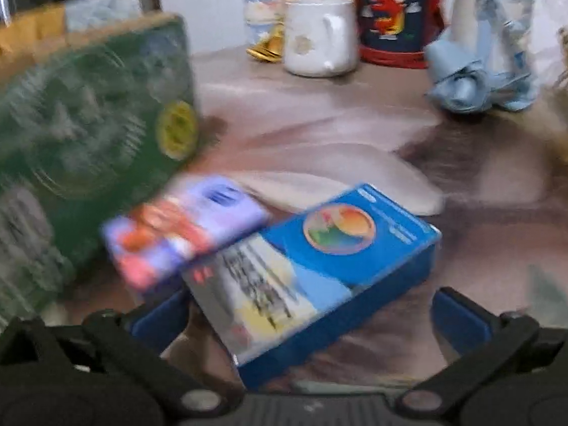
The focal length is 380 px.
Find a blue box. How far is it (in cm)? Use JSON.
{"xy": [315, 268], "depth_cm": 13.4}
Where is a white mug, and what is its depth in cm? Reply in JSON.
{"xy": [319, 36], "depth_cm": 36.6}
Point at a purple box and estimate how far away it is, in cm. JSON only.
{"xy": [184, 222], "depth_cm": 16.7}
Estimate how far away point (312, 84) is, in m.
0.382
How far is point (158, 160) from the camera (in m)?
0.221
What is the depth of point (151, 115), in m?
0.204
